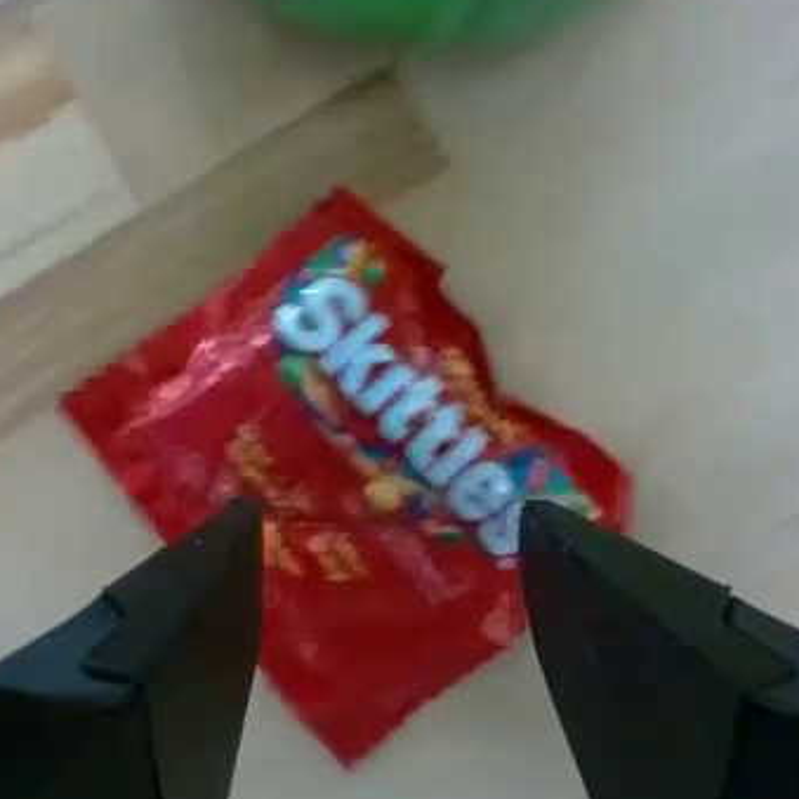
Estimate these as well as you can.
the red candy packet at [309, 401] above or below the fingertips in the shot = above
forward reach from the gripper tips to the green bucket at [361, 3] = 34 millimetres
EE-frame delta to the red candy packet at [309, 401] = 13 millimetres to the left, 11 millimetres up and 25 millimetres forward
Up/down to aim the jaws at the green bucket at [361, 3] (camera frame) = up
